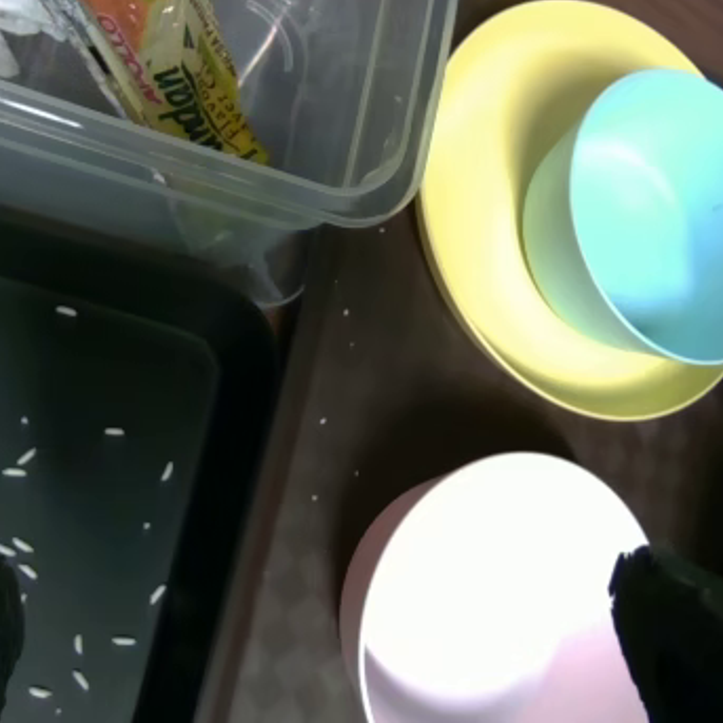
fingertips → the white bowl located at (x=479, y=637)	19.7 cm
